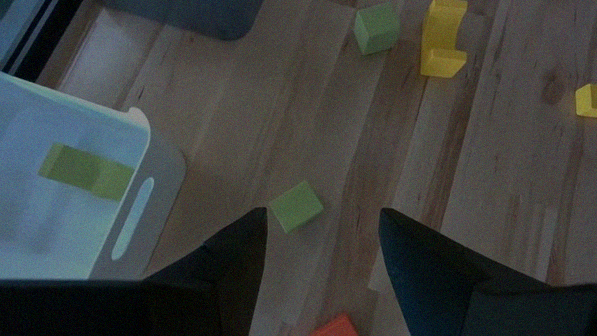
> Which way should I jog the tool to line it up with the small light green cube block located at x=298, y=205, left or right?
The lateral correction needed for the small light green cube block located at x=298, y=205 is to the left.
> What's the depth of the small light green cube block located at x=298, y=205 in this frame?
Relative to the camera, the small light green cube block located at x=298, y=205 sits at a depth of 0.246 meters.
